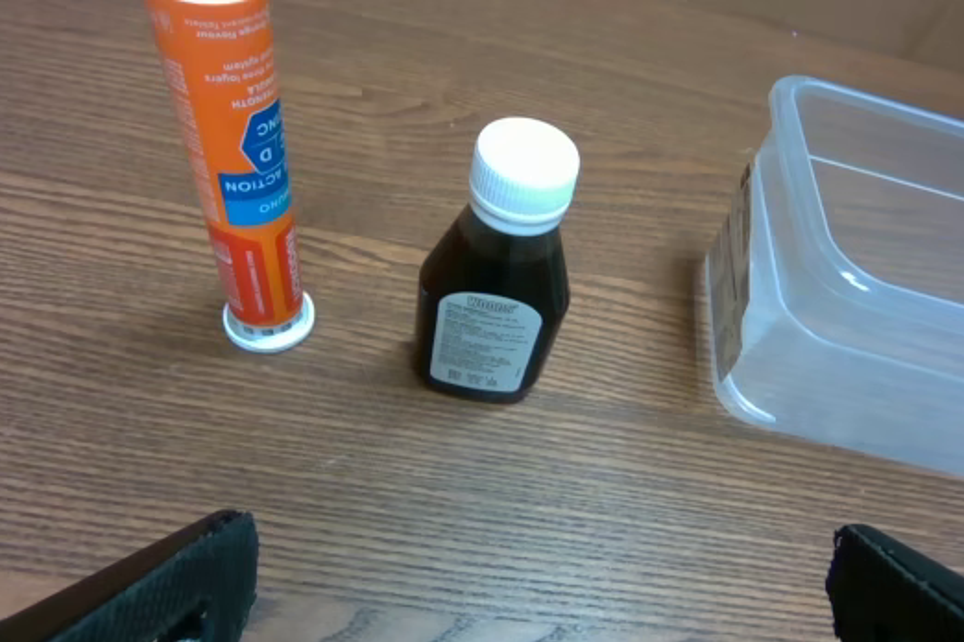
- If each object's y is its pixel distance from the top edge of the image, which is nearer zero, the orange tube or the white cap at [525, 172]?
= the orange tube
- To approach the orange tube from its side facing away from the gripper, should you come in from the right or left, in the camera's view?
= left
- Printing this photo line by line beginning at the top, would the orange tube start printing later than the white cap at [525, 172]?
= no
- On the horizontal interval spanning the centers of the white cap at [525, 172] and the orange tube, which end, left or right, is the white cap at [525, 172] at?
= right
- Would cropping away the right half of this picture keep the container at [918, 259] in view?
= no
